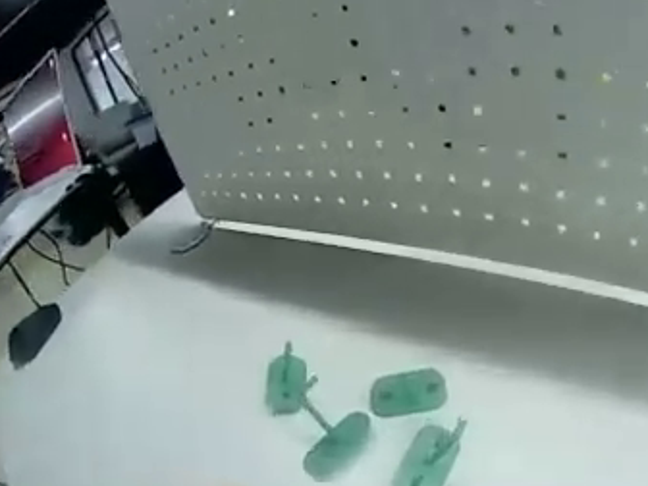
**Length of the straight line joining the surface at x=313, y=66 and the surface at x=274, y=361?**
about 213 millimetres

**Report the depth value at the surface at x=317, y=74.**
about 281 millimetres

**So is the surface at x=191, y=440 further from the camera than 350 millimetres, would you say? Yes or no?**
no

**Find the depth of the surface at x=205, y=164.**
about 435 millimetres

